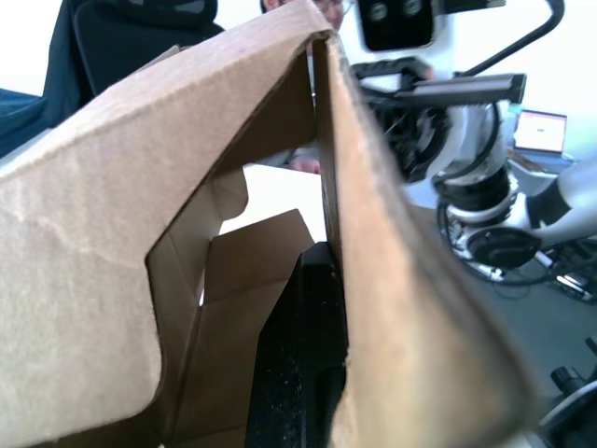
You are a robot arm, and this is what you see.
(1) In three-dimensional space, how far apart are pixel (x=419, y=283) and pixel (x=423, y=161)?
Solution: Somewhere around 18.4 centimetres.
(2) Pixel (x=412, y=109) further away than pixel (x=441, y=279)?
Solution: yes
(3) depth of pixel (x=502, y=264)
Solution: The depth is 34.4 centimetres.
